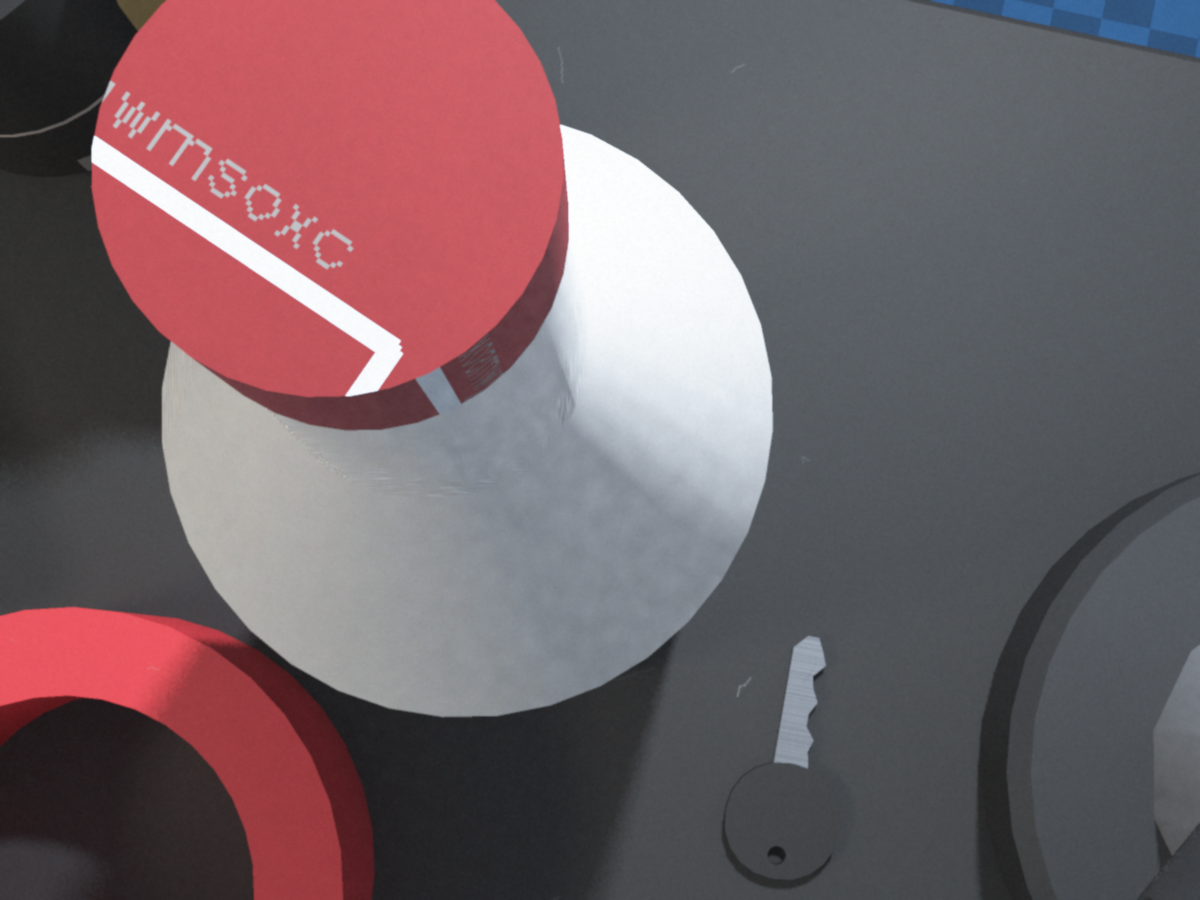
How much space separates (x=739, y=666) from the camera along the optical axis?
1.360 ft

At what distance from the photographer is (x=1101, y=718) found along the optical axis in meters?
0.378

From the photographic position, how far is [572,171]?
211mm

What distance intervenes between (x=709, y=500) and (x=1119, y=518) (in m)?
0.200

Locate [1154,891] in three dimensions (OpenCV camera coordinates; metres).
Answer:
(0.074, 0.059, 0.252)

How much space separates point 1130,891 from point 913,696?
63mm

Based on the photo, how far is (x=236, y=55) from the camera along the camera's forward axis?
120mm

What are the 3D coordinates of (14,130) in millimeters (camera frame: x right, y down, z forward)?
(-120, -65, 386)

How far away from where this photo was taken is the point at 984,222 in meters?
0.425

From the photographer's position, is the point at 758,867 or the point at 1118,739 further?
the point at 758,867

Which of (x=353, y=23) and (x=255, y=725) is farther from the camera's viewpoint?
(x=255, y=725)

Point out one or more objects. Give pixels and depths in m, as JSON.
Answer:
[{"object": "bottle", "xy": [409, 324], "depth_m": 0.118}]

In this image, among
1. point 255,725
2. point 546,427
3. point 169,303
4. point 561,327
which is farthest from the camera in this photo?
point 255,725

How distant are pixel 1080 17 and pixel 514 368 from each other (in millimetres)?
1173

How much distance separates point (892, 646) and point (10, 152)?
0.218 meters

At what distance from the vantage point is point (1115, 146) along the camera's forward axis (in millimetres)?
427

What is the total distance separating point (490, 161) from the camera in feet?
0.391

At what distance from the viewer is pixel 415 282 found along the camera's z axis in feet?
0.389
